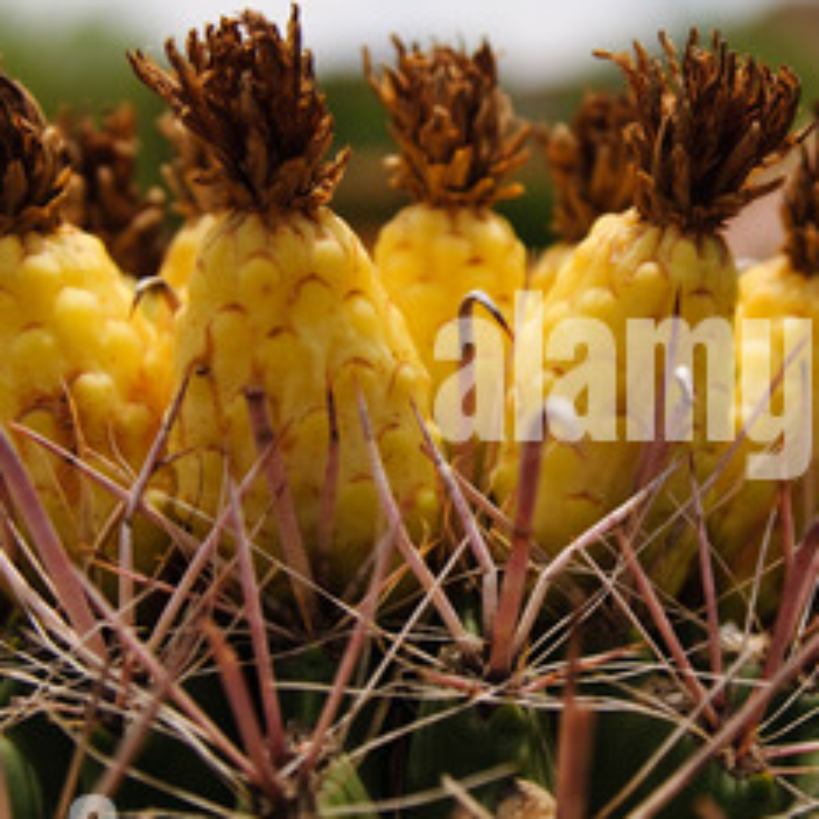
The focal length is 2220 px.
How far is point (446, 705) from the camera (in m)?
0.216
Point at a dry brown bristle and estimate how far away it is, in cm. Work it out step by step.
Position in the image: (250, 113)
Opposite edges: (194, 29), (309, 208)
Size in pixels = sqrt((309 - 194)^2 + (208 - 29)^2) = 213 px
Physical size: about 2.1 cm
Distance = focal length * physical size / size in pixels = 2220 * 2.1 / 213 = 21.9 cm
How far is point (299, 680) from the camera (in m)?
0.221
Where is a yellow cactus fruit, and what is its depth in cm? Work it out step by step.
Position in the image: (285, 313)
Opposite edges: (222, 19), (341, 586)
Size in pixels = sqrt((341 - 222)^2 + (586 - 19)^2) = 579 px
Physical size: about 5.8 cm
Distance = focal length * physical size / size in pixels = 2220 * 5.8 / 579 = 22.2 cm
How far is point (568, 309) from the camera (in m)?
0.226
